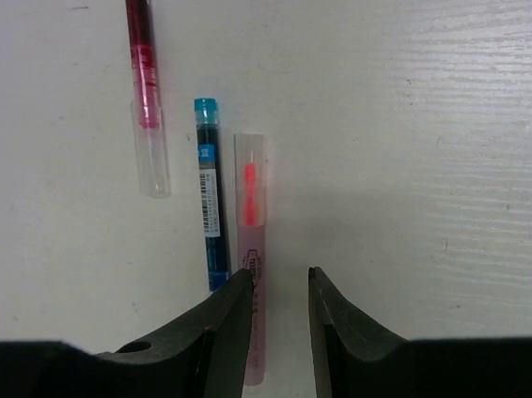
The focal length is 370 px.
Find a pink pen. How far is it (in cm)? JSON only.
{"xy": [252, 235], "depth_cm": 16.5}
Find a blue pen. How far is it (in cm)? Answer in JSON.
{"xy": [211, 196], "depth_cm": 16.6}
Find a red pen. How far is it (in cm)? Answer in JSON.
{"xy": [142, 84], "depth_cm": 16.6}
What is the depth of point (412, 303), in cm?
15.3
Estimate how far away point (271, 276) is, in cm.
16.8
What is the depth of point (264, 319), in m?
0.172
